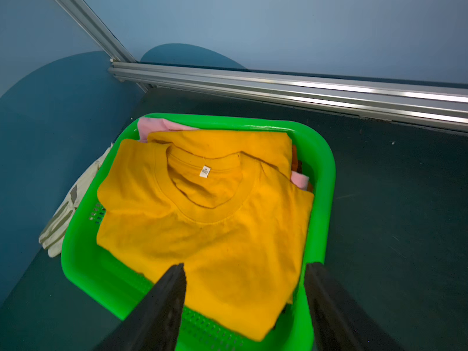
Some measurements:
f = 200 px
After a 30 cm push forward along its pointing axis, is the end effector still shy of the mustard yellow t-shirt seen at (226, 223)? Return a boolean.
false
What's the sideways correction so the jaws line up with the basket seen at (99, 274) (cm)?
20.0 cm to the left
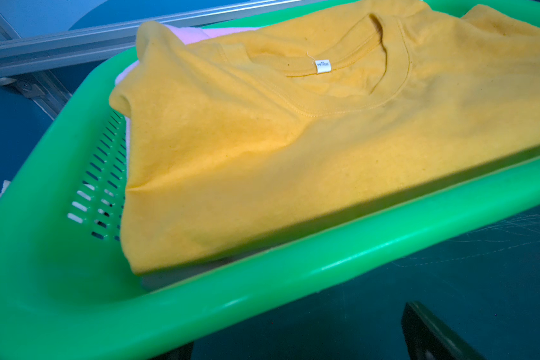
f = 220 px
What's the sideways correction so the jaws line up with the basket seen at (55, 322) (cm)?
7.8 cm to the left
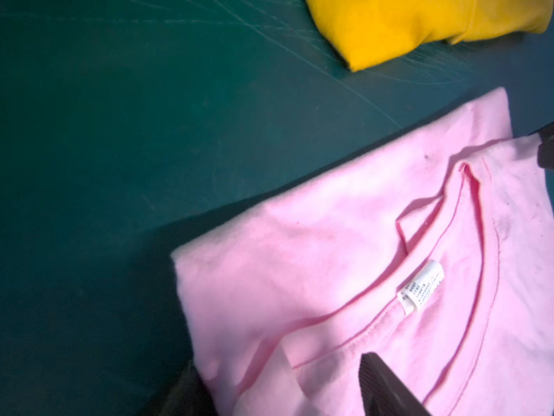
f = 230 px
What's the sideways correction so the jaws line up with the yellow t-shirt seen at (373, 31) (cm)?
4.6 cm to the right
